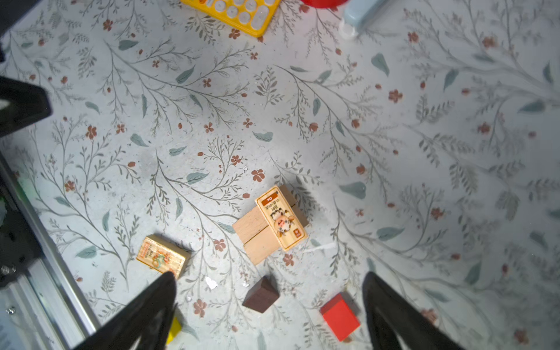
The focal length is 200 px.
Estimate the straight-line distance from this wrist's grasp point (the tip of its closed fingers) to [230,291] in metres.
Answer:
0.179

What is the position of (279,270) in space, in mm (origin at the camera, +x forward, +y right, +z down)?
(239, 12, 114)

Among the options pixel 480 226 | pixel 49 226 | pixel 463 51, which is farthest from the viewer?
pixel 49 226

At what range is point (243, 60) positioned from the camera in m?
0.279

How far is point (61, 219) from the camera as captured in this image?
276mm

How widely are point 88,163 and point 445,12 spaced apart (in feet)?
1.728

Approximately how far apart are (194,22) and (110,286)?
1.205 feet

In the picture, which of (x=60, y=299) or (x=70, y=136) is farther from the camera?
(x=70, y=136)

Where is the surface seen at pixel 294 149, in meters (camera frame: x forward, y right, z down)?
(0.256, 0.032, -0.026)

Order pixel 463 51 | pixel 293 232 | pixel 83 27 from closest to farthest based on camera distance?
pixel 293 232
pixel 463 51
pixel 83 27

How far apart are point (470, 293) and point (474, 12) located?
0.324 metres

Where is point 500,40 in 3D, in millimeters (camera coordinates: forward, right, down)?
(247, 292, -154)

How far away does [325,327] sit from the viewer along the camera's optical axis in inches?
8.94

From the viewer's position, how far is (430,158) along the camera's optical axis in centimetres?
23.9

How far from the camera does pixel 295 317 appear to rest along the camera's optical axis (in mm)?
231

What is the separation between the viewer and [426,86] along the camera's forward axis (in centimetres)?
25.0

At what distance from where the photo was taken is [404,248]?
0.229m

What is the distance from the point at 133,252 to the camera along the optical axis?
260 mm

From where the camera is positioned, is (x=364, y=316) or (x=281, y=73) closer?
(x=364, y=316)

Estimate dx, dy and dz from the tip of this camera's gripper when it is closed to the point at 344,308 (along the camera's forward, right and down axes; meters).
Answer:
(0.120, 0.083, 0.090)

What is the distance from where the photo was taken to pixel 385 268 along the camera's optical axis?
228mm

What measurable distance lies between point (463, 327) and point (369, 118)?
0.241 m

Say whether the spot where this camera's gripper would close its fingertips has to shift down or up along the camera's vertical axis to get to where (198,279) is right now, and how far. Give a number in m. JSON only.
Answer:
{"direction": "down", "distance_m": 0.078}

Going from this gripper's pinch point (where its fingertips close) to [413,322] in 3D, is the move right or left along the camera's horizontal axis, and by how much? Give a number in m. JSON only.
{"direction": "right", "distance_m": 0.049}

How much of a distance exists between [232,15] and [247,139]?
16.6 centimetres

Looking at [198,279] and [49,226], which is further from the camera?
[49,226]

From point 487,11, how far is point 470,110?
12.9 centimetres
